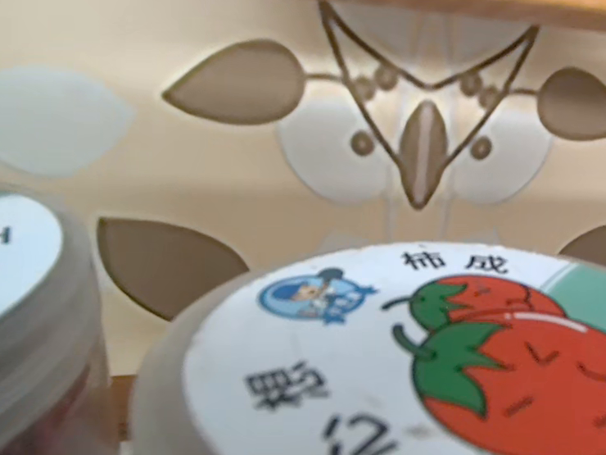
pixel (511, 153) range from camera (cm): 39.2
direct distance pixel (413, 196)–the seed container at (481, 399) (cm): 34.9
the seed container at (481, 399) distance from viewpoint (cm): 6.6
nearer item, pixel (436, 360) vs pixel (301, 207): pixel (436, 360)
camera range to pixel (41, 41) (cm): 37.1
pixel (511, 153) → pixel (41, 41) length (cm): 30.3
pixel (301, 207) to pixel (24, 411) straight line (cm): 32.2
